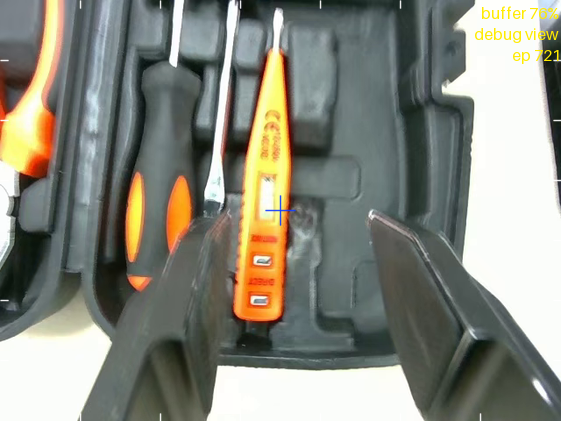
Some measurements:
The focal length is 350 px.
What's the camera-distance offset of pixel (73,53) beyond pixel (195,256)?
61 mm
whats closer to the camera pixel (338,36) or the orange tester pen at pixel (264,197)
the orange tester pen at pixel (264,197)
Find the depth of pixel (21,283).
145 mm
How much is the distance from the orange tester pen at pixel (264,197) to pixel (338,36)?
86 mm
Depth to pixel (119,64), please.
133 mm
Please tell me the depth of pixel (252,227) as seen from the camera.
139 mm
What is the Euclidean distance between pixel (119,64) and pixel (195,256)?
101 mm
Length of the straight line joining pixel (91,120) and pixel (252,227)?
73 mm
